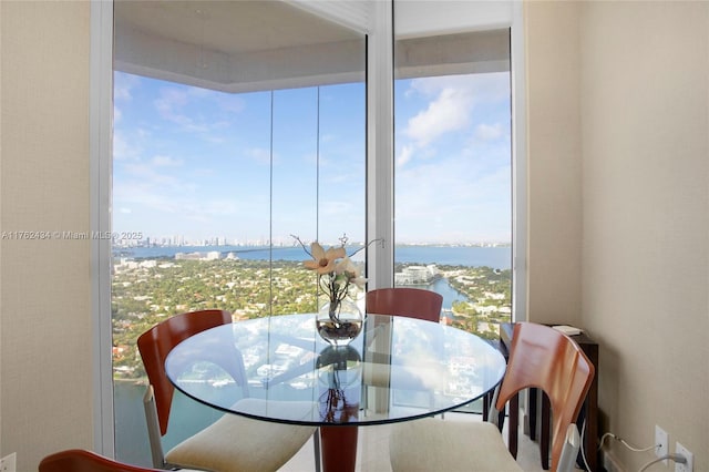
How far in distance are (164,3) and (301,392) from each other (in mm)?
2180

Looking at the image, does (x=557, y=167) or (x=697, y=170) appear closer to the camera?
(x=697, y=170)

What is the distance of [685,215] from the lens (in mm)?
1393

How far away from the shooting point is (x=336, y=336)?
56.7 inches

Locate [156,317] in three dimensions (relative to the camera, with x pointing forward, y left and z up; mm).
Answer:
(2014, 1094, -450)

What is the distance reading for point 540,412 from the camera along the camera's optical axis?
209 cm

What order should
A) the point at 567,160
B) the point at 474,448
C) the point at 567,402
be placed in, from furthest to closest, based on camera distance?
the point at 567,160
the point at 474,448
the point at 567,402

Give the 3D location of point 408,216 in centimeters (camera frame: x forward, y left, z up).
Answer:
(266, -39, 14)

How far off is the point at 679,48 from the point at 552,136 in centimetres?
89

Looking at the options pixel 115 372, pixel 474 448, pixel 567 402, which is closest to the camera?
pixel 567 402

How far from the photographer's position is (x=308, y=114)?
2.51 meters

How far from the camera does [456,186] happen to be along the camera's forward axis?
2.59 meters

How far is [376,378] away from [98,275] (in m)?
1.47

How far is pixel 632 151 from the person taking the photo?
1.72 metres

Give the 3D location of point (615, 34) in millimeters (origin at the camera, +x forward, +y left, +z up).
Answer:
(1859, -1333, 1027)

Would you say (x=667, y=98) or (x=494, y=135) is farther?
(x=494, y=135)

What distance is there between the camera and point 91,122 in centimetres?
176

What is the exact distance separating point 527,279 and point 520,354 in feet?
3.65

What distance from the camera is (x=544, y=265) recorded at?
2312 mm

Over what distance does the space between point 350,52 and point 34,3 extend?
1.76 meters

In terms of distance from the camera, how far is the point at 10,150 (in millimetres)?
1490

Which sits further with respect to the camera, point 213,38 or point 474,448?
point 213,38

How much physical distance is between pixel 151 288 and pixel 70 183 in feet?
2.10
